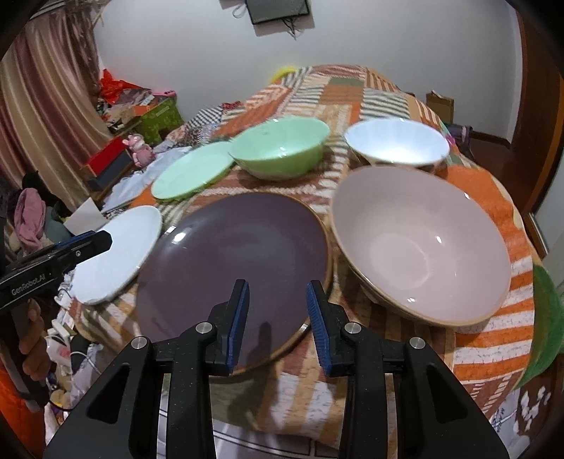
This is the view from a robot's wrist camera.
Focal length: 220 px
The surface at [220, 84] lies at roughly 1390 mm from the camera.
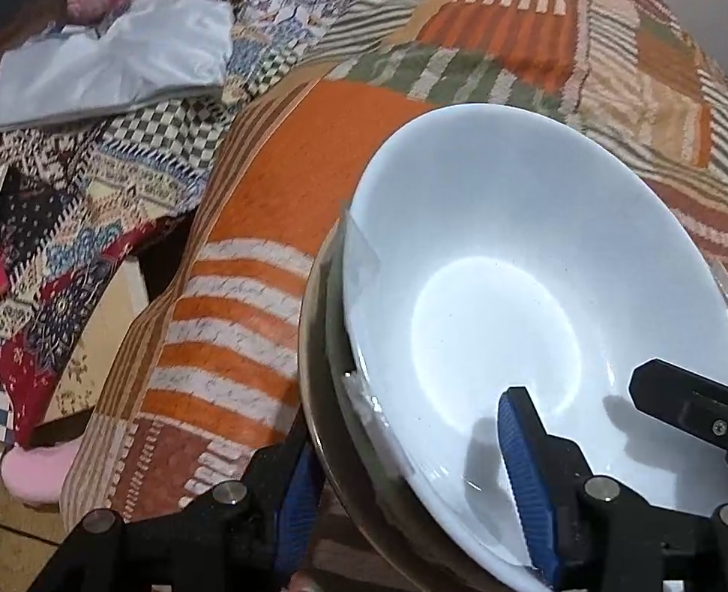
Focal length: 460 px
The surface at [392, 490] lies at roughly 82 mm from the camera.
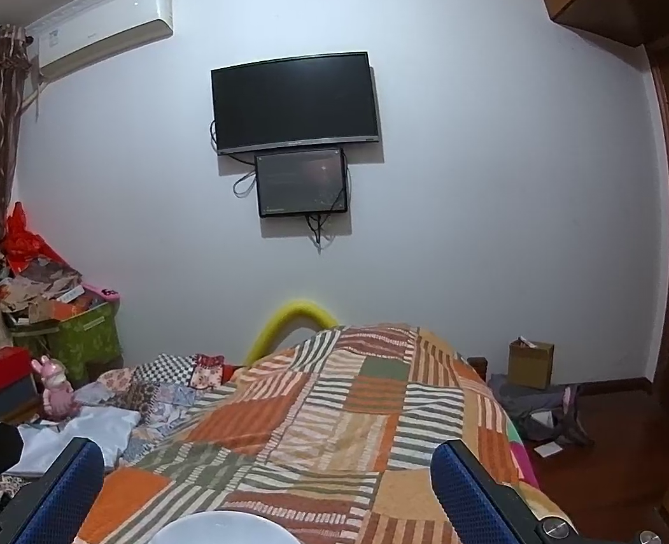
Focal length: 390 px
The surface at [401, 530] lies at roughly 399 mm from the camera.
